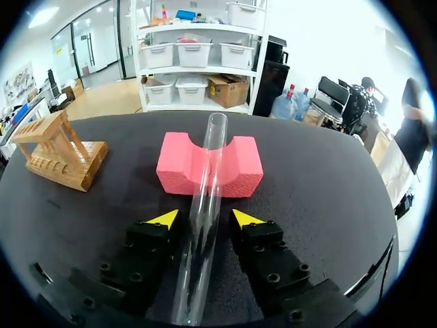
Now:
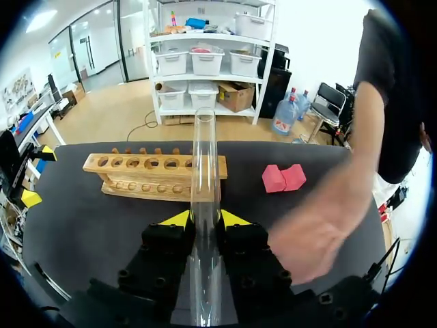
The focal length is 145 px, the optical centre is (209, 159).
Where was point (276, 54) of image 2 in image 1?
[273, 47]
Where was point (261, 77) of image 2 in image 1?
[254, 69]
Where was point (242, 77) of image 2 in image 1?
[233, 69]
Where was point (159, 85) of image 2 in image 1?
[145, 78]
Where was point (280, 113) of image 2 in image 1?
[277, 110]
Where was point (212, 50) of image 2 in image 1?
[198, 40]
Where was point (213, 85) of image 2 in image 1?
[202, 79]
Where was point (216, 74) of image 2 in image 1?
[204, 65]
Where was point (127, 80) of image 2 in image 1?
[124, 78]
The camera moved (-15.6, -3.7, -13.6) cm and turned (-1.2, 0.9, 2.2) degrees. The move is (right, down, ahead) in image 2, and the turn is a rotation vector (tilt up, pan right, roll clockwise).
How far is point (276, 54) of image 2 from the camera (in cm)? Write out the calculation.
In image 1: (273, 47)
Lens distortion: too large to triangulate
Estimated depth ≈ 124.1 cm
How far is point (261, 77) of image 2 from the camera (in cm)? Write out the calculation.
In image 1: (254, 69)
Lens distortion: too large to triangulate
Estimated depth ≈ 127.3 cm
